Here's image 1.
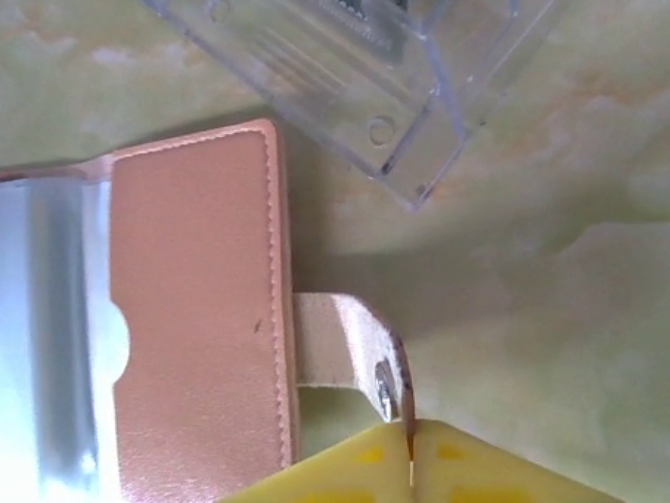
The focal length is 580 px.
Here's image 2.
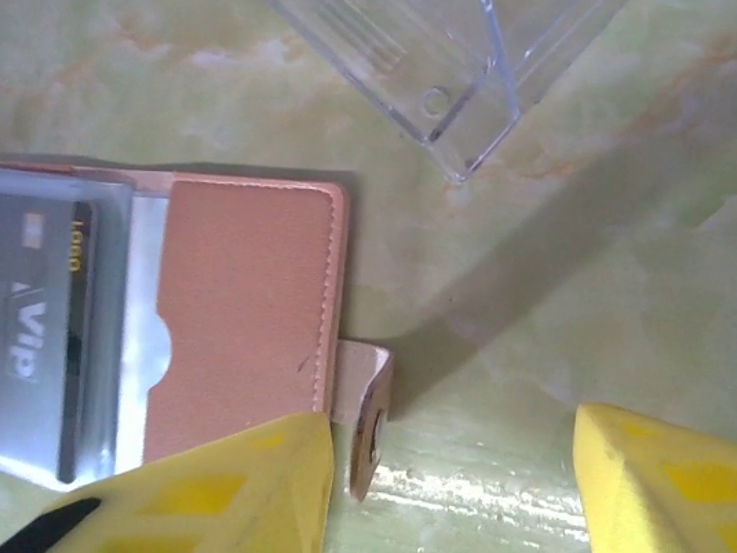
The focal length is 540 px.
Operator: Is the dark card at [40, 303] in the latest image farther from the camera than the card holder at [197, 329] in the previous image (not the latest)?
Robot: Yes
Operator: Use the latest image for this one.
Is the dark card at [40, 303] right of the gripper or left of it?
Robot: left
